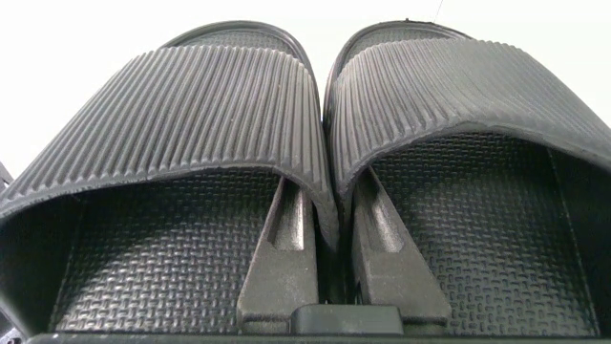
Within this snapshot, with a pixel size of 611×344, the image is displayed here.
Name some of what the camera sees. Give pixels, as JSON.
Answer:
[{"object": "black slippers", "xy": [229, 105]}]

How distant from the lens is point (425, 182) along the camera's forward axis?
0.102m

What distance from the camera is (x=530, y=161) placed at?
0.350 ft

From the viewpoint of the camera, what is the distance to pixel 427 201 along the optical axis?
99mm

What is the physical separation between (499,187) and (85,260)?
0.128m

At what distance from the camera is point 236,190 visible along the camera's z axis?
0.321ft

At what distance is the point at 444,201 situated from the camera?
0.099 metres

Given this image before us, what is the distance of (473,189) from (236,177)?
0.253 feet

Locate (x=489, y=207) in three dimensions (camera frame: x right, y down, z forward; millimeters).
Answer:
(59, 12, 98)

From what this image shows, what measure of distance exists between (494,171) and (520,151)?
13 mm

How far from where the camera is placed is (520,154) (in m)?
0.107

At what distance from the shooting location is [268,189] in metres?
0.096

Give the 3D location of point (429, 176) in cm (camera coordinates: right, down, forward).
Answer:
(4.2, 0.2, 10.3)

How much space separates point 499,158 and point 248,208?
0.286 feet

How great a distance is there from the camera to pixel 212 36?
5.23 inches
